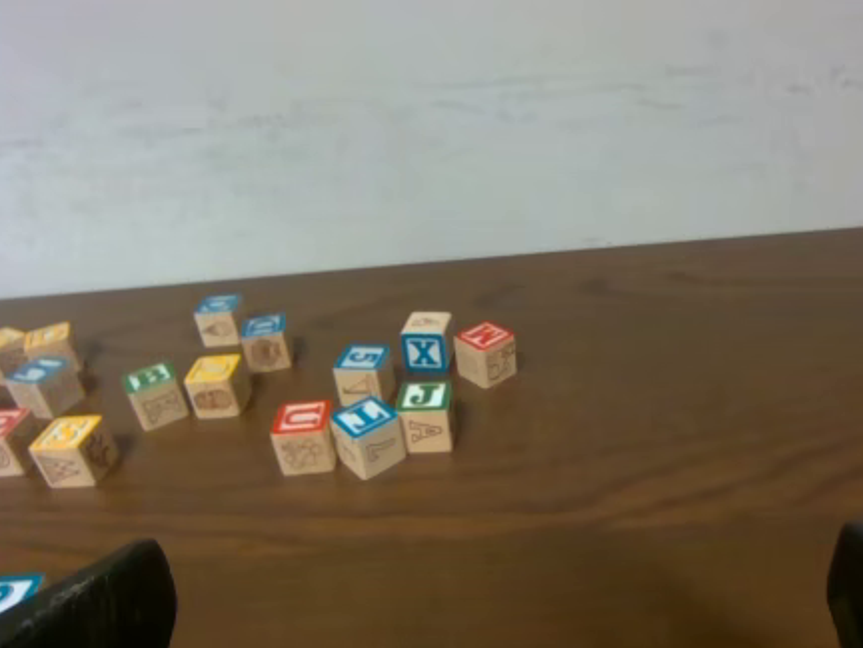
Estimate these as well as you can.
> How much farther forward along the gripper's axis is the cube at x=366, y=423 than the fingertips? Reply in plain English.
Along the tool axis, the cube at x=366, y=423 sits beyond the tool tip by 239 millimeters.
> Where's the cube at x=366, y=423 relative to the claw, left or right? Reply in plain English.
Relative to the end effector, the cube at x=366, y=423 falls on the left.
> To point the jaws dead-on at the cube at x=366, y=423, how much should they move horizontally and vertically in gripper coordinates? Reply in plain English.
To center the cube at x=366, y=423 on the tool axis, the gripper moves 68 millimeters to the left and 111 millimeters down.
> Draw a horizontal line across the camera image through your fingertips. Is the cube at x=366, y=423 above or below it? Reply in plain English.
In the camera image, the cube at x=366, y=423 is above the fingertips.
